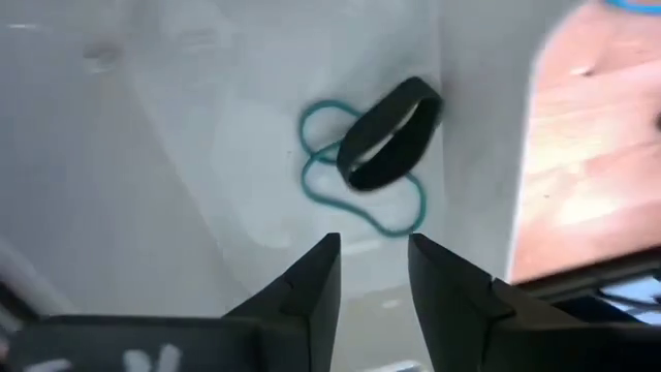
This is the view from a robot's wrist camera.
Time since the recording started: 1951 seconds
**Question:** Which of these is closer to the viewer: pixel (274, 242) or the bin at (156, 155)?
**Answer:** bin at (156, 155)

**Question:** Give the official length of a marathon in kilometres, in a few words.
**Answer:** About 42.2 kilometres

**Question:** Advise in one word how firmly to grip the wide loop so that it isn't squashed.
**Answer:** Gently

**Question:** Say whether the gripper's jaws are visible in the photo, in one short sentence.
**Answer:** Yes, the gripper's jaws are visible.

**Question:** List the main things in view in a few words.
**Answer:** Black loop, teal cord-like band, pale bin, gripper fingers

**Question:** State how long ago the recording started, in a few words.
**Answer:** 1951 seconds

